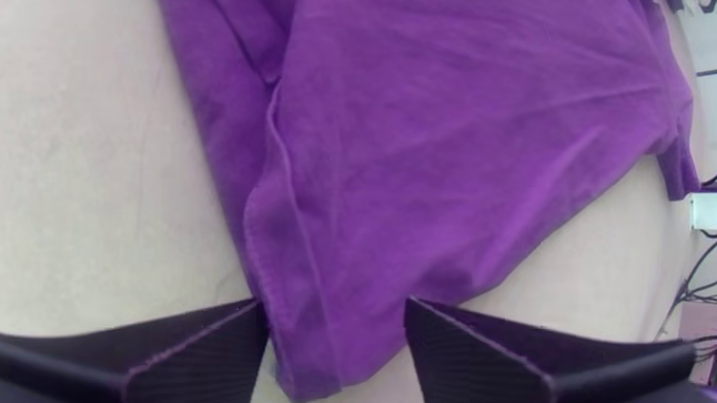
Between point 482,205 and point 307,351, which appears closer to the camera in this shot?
point 307,351

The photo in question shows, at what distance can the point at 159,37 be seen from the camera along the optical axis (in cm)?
10.7

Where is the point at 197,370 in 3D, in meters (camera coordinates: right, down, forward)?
(-0.029, 0.030, 0.059)

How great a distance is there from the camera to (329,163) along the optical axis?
125 millimetres

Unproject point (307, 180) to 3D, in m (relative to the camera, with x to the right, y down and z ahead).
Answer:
(-0.016, -0.007, 0.119)

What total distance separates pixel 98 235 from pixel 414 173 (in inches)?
4.58

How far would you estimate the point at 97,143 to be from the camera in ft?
0.323

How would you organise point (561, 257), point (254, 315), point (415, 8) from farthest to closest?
point (561, 257), point (415, 8), point (254, 315)

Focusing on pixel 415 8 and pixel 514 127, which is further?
pixel 514 127

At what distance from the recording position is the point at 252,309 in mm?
94

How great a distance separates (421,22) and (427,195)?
0.245 ft

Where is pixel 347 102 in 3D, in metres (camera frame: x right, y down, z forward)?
(-0.004, -0.035, 0.133)

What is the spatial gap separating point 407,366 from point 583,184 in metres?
0.147

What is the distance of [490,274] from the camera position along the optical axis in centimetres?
16.3

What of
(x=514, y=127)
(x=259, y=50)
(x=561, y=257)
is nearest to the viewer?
(x=259, y=50)

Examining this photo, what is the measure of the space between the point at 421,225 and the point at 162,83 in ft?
0.355

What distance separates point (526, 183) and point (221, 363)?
6.32 inches

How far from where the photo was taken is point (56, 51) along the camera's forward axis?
0.089 metres

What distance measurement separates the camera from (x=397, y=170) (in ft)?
0.476

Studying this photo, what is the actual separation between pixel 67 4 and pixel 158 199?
7.9 cm

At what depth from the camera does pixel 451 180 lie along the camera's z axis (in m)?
0.158

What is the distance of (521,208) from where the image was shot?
174 millimetres

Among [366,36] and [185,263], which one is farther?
[366,36]
